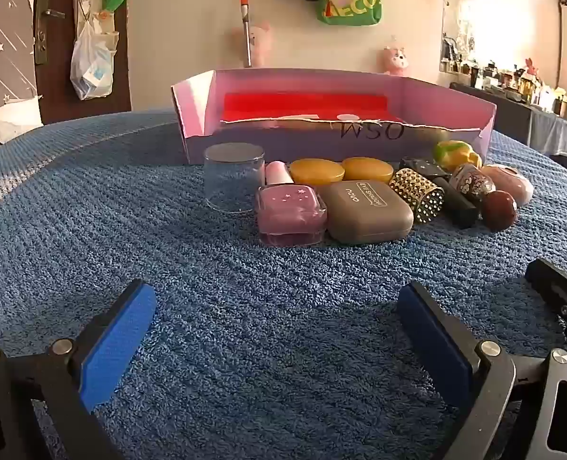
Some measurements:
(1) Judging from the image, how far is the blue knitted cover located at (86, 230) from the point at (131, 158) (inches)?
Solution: 5.0
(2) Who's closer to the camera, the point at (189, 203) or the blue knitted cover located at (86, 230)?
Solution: blue knitted cover located at (86, 230)
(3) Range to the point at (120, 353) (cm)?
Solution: 7.7
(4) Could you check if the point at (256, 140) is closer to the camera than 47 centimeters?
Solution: Yes.
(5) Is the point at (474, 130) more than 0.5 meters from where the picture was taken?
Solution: No.
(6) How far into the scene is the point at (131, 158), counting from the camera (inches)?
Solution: 9.9
